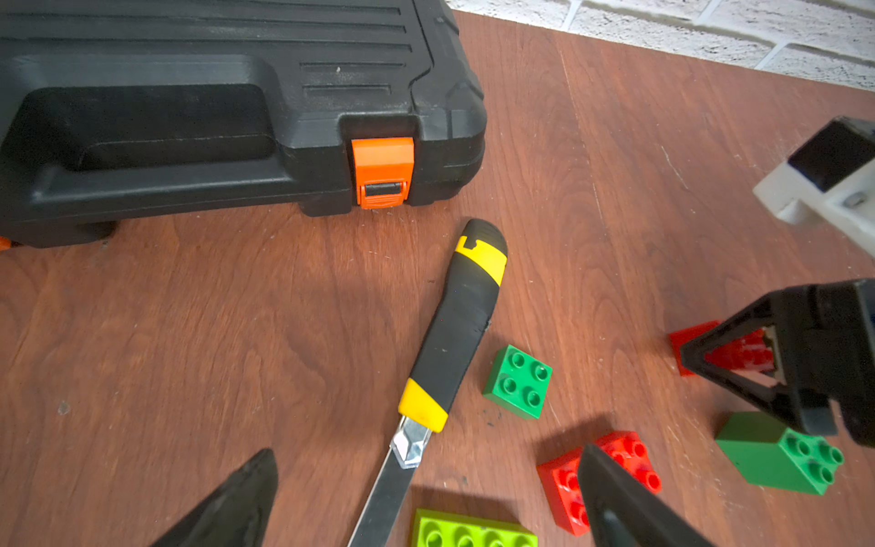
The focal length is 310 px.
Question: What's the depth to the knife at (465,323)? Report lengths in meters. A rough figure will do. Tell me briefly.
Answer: Approximately 0.20 meters.

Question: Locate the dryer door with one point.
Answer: This photo doesn't show any dryer door.

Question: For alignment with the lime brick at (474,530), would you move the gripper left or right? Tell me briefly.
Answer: Right!

